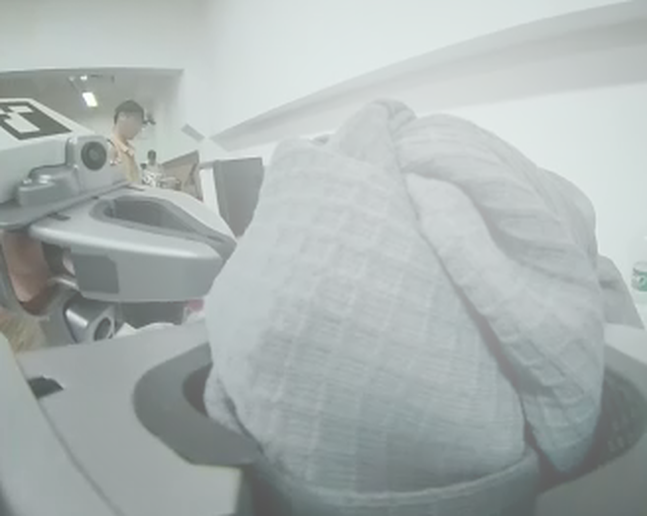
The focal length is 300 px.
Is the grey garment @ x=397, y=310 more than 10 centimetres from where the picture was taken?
no

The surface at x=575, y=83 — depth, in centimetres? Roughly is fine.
roughly 47 centimetres

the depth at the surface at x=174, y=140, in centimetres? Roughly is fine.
roughly 321 centimetres

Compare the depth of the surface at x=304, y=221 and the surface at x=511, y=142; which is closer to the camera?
the surface at x=304, y=221

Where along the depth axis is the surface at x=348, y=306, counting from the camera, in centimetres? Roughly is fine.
roughly 7 centimetres

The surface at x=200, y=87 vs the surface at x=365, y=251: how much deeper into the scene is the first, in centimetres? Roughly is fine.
roughly 246 centimetres

